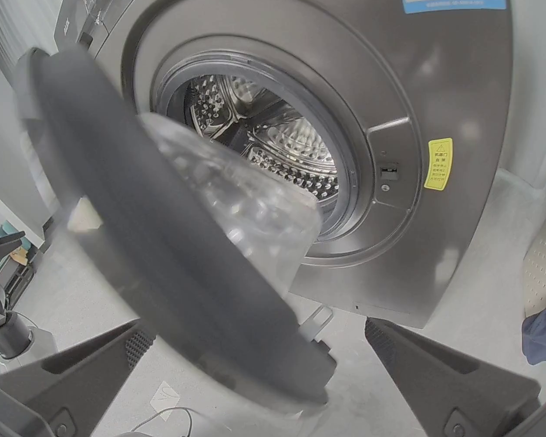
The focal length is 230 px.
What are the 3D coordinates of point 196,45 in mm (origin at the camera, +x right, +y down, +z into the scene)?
(-76, -178, 188)

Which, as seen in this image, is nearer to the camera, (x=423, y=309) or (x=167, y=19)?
(x=167, y=19)

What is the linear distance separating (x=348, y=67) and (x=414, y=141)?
0.273 ft

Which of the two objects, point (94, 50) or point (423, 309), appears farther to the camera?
point (423, 309)

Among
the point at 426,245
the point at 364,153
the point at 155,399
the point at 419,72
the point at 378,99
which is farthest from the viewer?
the point at 155,399

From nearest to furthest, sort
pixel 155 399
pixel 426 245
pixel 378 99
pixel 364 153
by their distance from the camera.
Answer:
pixel 378 99 → pixel 364 153 → pixel 426 245 → pixel 155 399

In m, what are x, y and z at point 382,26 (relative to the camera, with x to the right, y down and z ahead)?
(0.076, -0.126, 0.114)

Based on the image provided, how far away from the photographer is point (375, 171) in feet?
0.724

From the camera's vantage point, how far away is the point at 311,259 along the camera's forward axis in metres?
0.432

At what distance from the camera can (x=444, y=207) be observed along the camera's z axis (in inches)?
8.01

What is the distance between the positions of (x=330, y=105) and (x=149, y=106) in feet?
0.930

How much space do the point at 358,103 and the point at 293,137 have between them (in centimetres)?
41.6

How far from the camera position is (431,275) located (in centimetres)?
29.7

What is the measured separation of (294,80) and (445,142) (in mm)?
139

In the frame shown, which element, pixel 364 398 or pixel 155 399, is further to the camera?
pixel 155 399

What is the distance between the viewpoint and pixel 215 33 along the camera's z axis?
0.560 ft

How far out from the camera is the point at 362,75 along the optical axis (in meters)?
0.152

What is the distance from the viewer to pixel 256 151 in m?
0.614

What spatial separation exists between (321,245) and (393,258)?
118 mm

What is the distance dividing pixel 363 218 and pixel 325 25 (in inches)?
8.59

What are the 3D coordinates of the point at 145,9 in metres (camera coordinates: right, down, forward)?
(-0.129, -0.219, 0.158)

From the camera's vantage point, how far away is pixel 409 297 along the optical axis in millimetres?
376

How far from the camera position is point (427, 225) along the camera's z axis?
233mm
